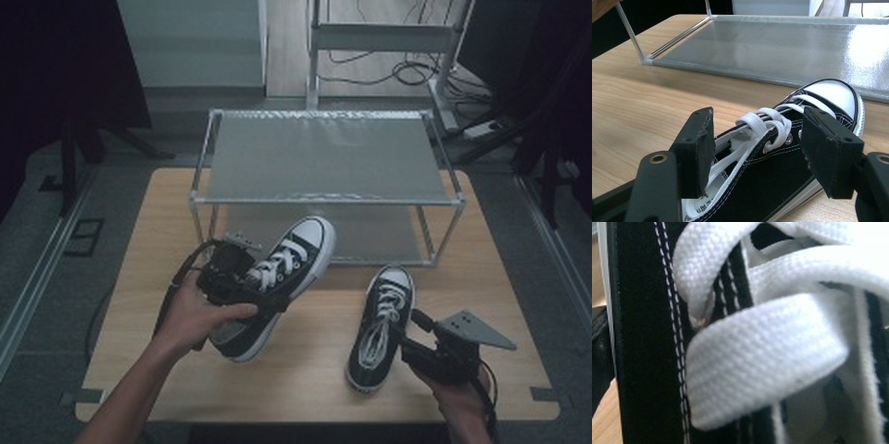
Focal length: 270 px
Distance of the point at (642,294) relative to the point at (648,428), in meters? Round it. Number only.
0.04
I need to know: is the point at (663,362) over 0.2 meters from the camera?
No
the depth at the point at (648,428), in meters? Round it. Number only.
0.08
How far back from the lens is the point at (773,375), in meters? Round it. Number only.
0.05
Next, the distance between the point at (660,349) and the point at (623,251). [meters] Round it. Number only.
0.03
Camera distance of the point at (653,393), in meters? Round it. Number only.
0.08
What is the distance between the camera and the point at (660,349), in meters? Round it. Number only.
0.08
